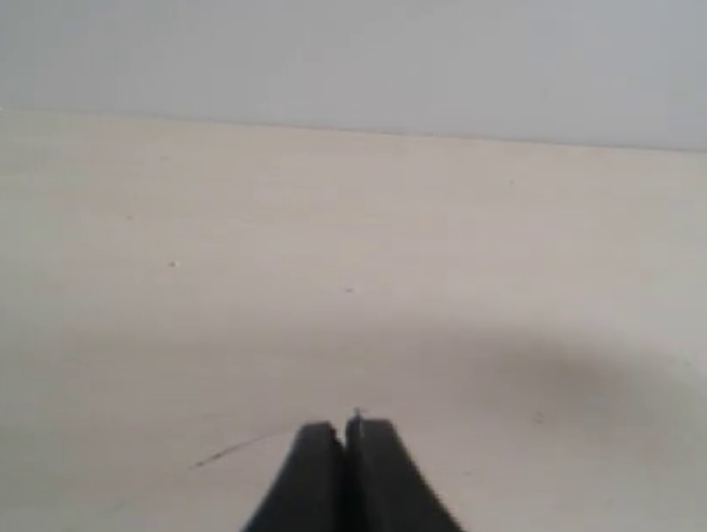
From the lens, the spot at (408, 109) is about 67 cm away.
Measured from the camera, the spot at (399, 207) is 58 cm away.
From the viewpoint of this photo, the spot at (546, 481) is 38 cm away.
